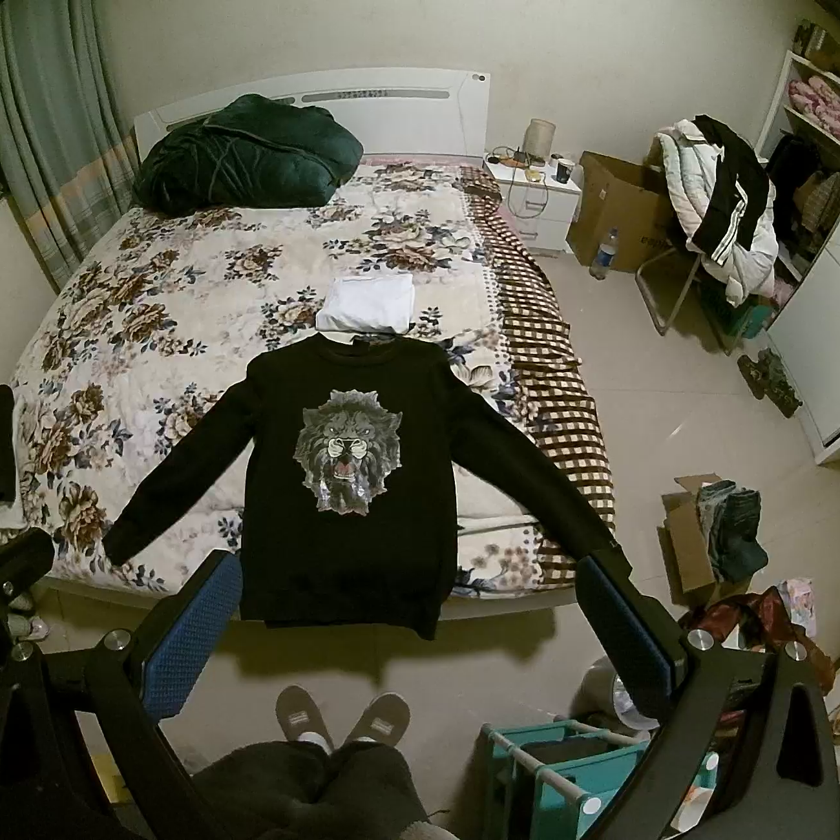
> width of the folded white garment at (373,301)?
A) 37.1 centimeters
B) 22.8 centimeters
B
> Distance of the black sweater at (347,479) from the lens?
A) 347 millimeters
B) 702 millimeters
B
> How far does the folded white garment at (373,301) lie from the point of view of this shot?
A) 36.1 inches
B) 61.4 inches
A
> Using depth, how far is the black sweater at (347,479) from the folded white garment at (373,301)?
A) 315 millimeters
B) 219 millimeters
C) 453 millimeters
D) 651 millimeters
C
